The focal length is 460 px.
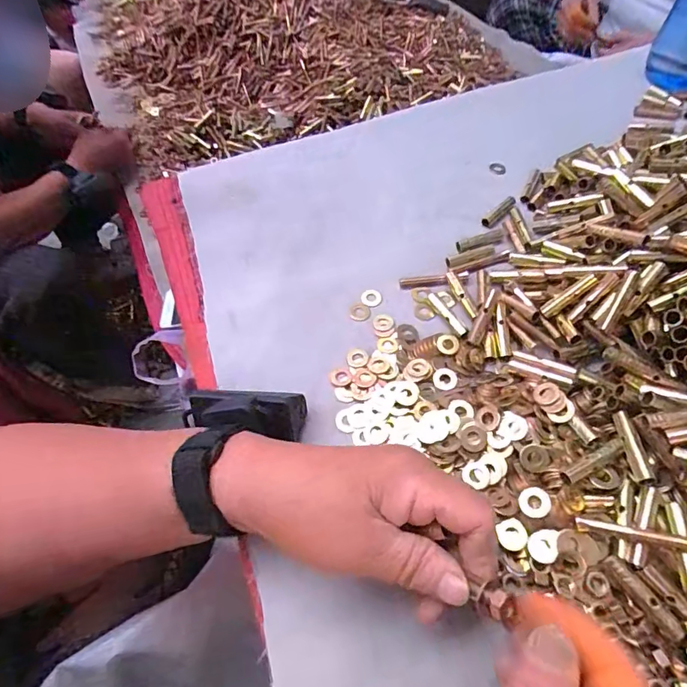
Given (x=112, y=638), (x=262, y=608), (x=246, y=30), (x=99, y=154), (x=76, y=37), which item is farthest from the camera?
(x=76, y=37)

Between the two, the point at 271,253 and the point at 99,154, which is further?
the point at 99,154

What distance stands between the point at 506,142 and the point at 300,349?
1.057 ft

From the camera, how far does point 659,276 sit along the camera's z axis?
0.30 m

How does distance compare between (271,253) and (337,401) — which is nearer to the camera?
(337,401)

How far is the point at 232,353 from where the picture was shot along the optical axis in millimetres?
351

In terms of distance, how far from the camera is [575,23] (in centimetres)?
102.7

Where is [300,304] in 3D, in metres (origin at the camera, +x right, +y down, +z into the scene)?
(-0.033, -0.031, 0.365)

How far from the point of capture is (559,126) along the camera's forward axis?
0.49 m

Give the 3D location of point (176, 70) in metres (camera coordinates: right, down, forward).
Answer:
(-0.340, -0.561, 0.960)

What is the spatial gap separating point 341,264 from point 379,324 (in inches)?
2.52

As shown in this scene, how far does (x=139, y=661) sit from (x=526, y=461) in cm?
28.9

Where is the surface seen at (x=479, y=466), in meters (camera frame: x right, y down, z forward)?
(0.084, 0.076, 0.278)

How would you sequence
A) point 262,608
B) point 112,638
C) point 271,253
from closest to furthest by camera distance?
1. point 262,608
2. point 112,638
3. point 271,253

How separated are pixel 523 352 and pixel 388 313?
10.6 centimetres

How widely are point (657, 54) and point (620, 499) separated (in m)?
0.56

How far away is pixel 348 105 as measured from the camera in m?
0.77

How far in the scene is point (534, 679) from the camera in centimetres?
16.3

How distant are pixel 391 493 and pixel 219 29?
1047mm

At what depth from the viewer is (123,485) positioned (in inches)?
10.17

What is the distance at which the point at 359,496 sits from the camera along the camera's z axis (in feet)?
0.69

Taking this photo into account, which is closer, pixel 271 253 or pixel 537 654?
pixel 537 654

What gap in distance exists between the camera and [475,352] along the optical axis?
0.33 meters
